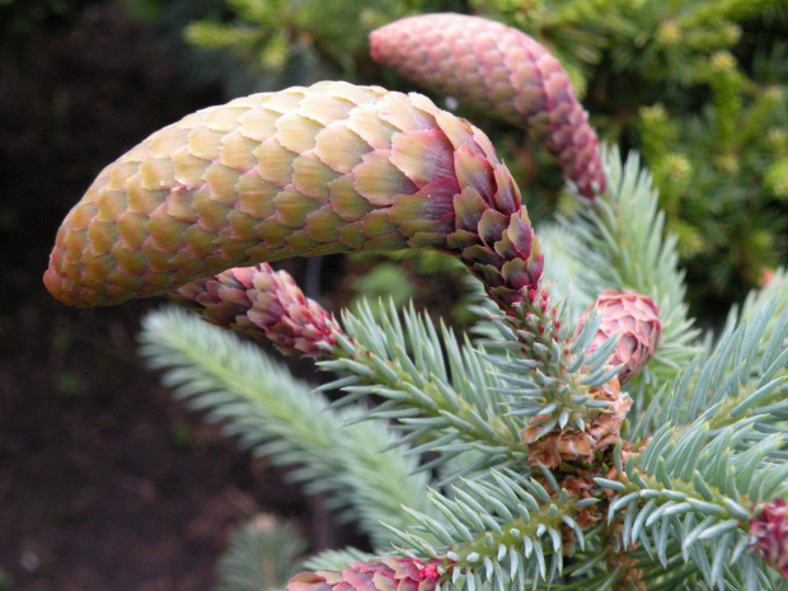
closest between the large green cone seen at (292, 193) and the spot at (370, 348) ... The large green cone seen at (292, 193)
the spot at (519, 291)/the spot at (435, 75) closer to camera ... The spot at (519, 291)
the spot at (329, 244) camera distance ... 17 centimetres
